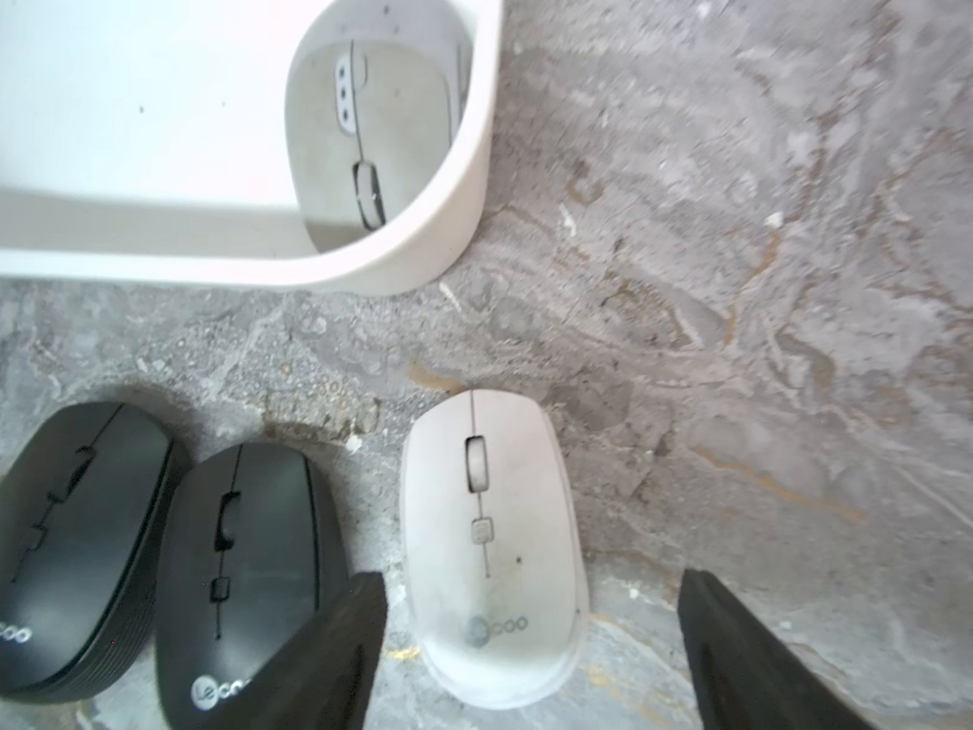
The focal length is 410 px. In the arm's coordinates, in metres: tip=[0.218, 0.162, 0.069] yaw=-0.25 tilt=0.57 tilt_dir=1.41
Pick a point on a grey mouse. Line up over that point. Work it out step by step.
Grey mouse: pixel (70, 528)
Spot straight below the gripper: (559, 545)
Gap right in the picture ≈ -0.163 m
Gap up in the picture ≈ 0.001 m
Picture right, in the arm's axes = (cos(yaw), sin(yaw)) = (cos(-0.25), sin(-0.25)) = (0.969, -0.247)
Picture up, in the arm's axes = (-sin(yaw), cos(yaw)) = (0.247, 0.969)
Move = gap right × picture right + gap up × picture up = -0.163 × (0.969, -0.247) + 0.001 × (0.247, 0.969) = (-0.158, 0.041) m
Goal = tip + move = (0.218, 0.162) + (-0.158, 0.041) = (0.060, 0.203) m
Distance to move = √((-0.158)² + 0.041²) = 0.163 m
Lined up to begin with (within 0.02 m)? 0.163 ≥ 0.02, so no
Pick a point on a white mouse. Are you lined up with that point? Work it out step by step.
White mouse: pixel (496, 584)
Spot straight below the gripper: (559, 545)
Gap right in the picture ≈ -0.019 m
Gap up in the picture ≈ -0.010 m
Picture right, in the arm's axes = (cos(yaw), sin(yaw)) = (cos(-0.25), sin(-0.25)) = (0.969, -0.247)
Picture up, in the arm's axes = (-sin(yaw), cos(yaw)) = (0.247, 0.969)
Move = gap right × picture right + gap up × picture up = -0.019 × (0.969, -0.247) + (-0.010) × (0.247, 0.969) = (-0.021, -0.005) m
Goal = tip + move = (0.218, 0.162) + (-0.021, -0.005) = (0.197, 0.157) m
Distance to move = √((-0.021)² + (-0.005)²) = 0.022 m
Lined up (within 0.02 m)? 0.022 ≥ 0.02, so no
